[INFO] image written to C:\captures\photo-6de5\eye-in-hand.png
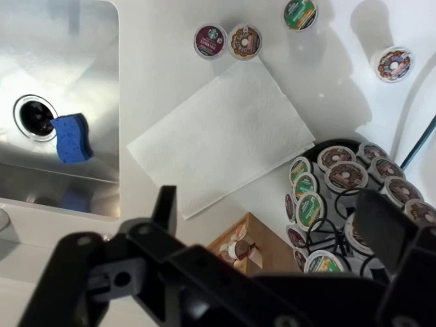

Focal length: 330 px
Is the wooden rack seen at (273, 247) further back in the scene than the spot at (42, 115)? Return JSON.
{"estimate": false}
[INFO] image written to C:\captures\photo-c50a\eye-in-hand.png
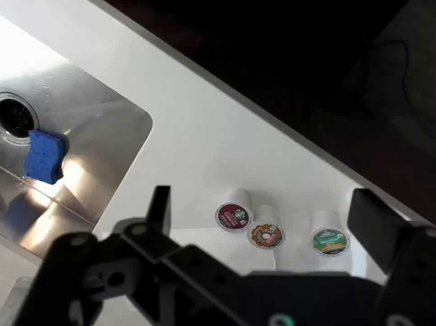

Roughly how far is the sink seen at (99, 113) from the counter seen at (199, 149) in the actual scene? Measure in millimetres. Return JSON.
{"estimate_mm": 294}
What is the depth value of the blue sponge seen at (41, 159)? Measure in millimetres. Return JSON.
{"estimate_mm": 696}
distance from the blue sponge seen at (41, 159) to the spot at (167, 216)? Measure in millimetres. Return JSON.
{"estimate_mm": 665}
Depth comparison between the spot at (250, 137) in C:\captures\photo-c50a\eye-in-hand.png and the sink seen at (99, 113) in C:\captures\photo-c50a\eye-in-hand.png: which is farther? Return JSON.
{"estimate": "sink seen at (99, 113) in C:\\captures\\photo-c50a\\eye-in-hand.png"}
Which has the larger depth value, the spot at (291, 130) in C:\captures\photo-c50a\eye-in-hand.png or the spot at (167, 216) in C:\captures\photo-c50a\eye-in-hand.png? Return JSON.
{"estimate": "spot at (291, 130) in C:\\captures\\photo-c50a\\eye-in-hand.png"}
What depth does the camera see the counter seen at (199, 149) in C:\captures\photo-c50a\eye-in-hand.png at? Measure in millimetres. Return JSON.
{"estimate_mm": 451}
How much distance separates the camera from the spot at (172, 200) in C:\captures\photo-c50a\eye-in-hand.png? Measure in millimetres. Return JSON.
{"estimate_mm": 497}
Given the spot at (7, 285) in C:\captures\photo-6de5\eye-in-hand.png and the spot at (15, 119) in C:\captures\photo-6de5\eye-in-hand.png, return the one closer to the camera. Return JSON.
{"estimate": "spot at (7, 285) in C:\\captures\\photo-6de5\\eye-in-hand.png"}
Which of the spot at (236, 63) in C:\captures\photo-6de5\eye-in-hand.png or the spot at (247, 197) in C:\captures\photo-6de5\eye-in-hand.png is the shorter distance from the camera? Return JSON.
{"estimate": "spot at (236, 63) in C:\\captures\\photo-6de5\\eye-in-hand.png"}
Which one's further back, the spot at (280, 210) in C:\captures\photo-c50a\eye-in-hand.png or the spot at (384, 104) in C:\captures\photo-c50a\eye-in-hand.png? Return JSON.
{"estimate": "spot at (384, 104) in C:\\captures\\photo-c50a\\eye-in-hand.png"}
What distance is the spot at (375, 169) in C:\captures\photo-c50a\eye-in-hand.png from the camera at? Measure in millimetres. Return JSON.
{"estimate_mm": 1346}
